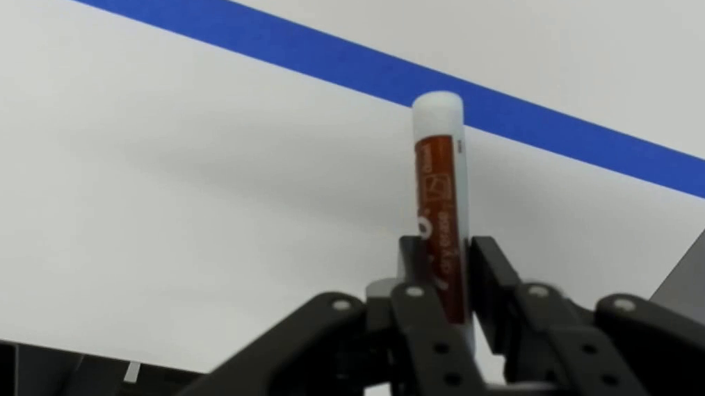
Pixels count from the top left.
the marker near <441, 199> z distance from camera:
16.1 cm
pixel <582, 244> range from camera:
35.6 cm
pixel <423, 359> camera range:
9.3 cm
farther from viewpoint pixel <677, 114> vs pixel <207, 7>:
pixel <677, 114>
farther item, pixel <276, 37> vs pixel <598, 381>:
pixel <276, 37>
